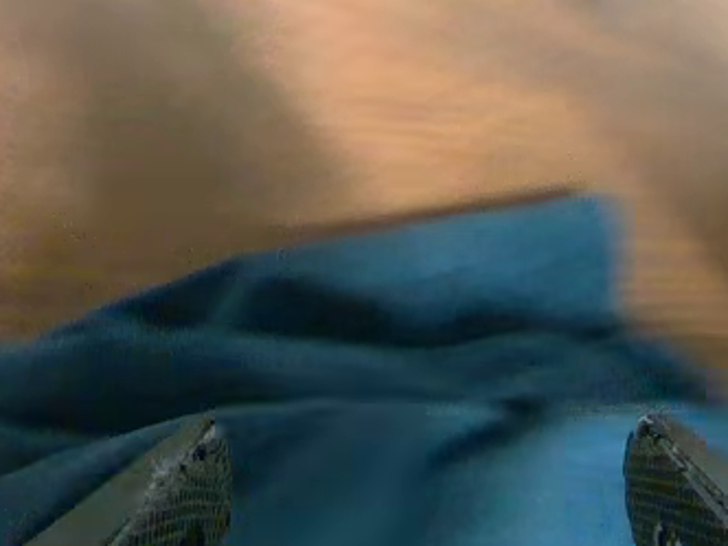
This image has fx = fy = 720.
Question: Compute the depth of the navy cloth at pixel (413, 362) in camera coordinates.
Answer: 230 mm

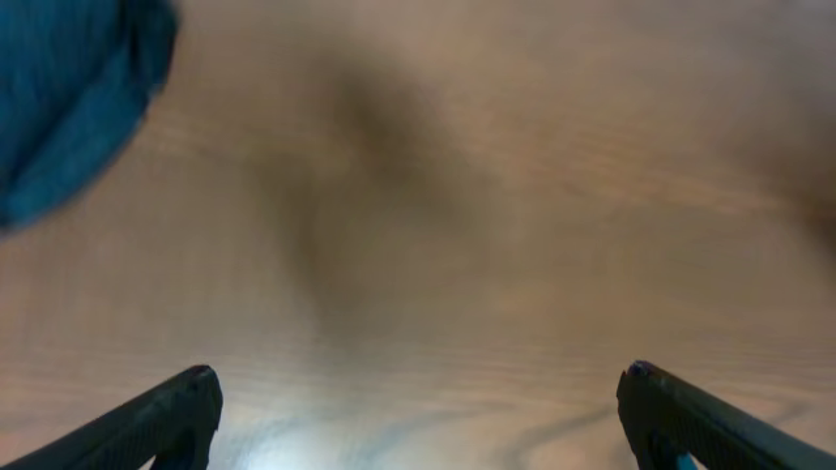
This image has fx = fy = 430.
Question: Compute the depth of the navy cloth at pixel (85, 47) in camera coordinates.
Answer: 254 mm

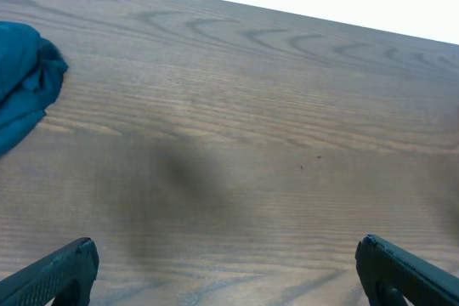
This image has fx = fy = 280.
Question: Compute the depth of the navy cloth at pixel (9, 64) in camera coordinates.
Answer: 291 mm

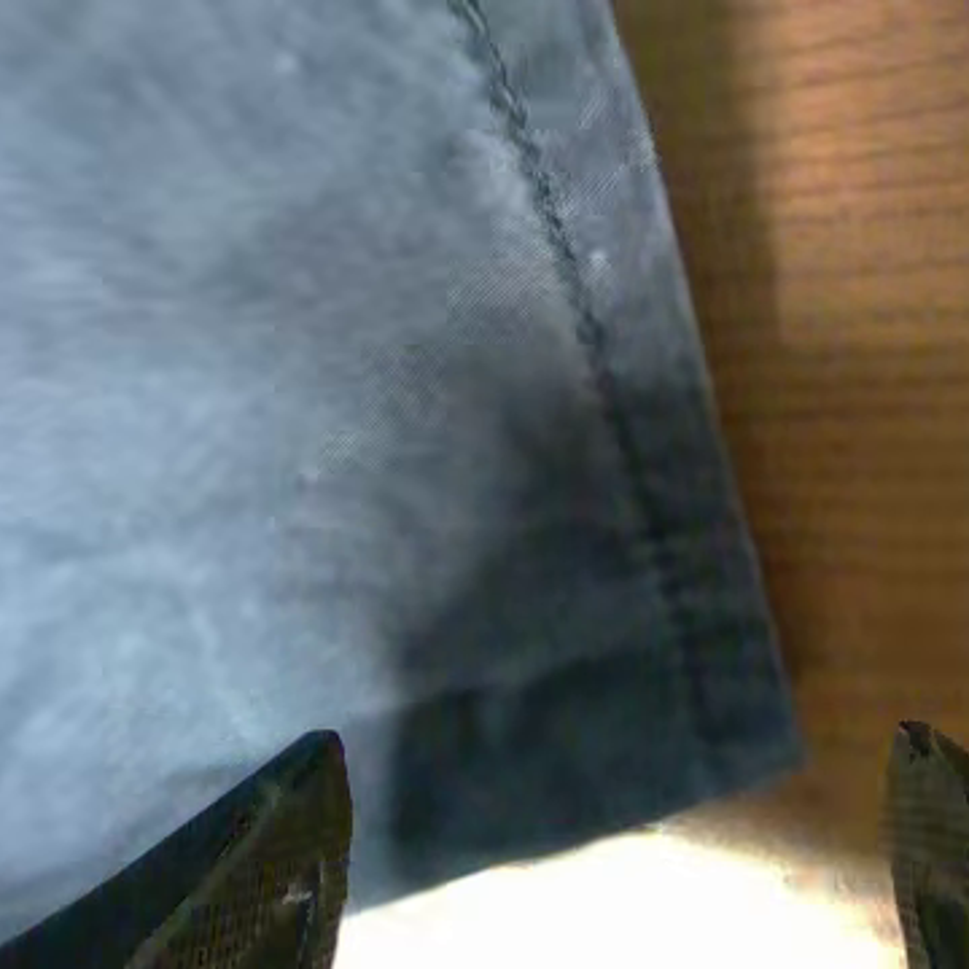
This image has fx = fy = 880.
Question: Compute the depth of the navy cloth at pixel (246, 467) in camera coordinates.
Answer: 119 mm

